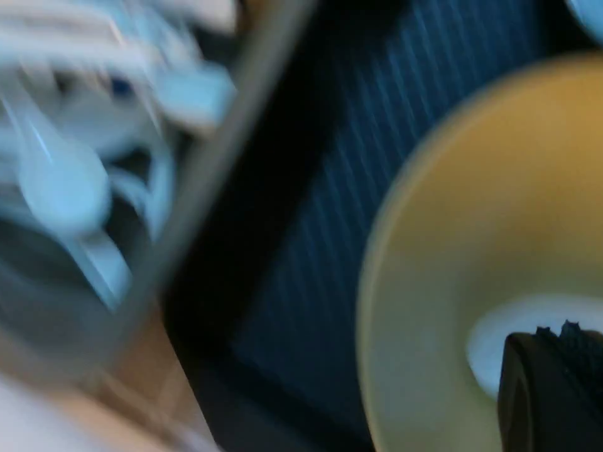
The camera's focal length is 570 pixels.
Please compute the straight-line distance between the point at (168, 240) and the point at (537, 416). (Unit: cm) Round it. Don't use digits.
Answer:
seventeen centimetres
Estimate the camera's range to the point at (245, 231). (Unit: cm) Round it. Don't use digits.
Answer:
thirty-two centimetres
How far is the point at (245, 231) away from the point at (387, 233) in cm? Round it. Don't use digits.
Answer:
twelve centimetres
